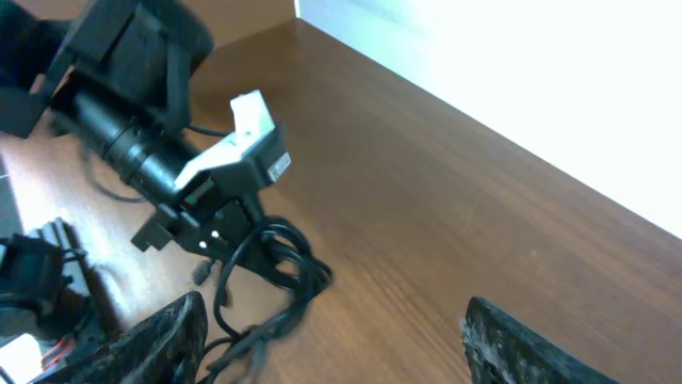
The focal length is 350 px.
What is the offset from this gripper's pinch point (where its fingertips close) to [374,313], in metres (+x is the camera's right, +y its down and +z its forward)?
(0.051, 0.136, 0.387)

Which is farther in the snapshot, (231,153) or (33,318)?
(33,318)

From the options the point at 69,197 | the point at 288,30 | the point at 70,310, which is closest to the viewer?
the point at 70,310

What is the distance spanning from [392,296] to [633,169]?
0.436m

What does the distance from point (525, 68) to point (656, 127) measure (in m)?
0.208

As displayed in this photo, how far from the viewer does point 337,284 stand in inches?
20.14

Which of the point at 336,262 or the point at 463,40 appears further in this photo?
the point at 463,40

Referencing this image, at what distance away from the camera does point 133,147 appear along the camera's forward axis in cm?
24.3

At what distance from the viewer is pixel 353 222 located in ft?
1.906

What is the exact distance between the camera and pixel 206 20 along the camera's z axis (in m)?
0.895

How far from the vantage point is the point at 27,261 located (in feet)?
1.227

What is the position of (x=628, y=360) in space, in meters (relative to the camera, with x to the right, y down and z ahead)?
(0.367, 0.215, 0.435)

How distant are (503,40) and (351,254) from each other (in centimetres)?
45.8

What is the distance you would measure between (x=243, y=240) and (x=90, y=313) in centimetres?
34.1

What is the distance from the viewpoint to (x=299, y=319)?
0.479 m

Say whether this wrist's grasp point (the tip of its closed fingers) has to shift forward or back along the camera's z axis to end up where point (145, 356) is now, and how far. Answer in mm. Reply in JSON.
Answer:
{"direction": "back", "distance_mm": 30}

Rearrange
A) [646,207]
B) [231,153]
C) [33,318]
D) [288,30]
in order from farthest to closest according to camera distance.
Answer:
[288,30] → [646,207] → [33,318] → [231,153]

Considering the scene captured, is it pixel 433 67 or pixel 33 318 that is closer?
pixel 33 318

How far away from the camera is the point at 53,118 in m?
0.240

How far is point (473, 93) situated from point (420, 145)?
0.523ft

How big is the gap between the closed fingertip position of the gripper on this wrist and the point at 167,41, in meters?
0.206

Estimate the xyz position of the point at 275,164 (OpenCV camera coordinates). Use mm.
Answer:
(-43, -18, 238)

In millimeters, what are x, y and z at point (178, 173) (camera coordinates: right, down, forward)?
(-115, -12, 247)

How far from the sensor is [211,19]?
90.1cm

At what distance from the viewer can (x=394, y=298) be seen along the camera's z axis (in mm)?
496

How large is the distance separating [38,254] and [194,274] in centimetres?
19.0

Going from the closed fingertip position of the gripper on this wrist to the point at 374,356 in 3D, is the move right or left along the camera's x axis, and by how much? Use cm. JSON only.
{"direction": "right", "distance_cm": 4.7}
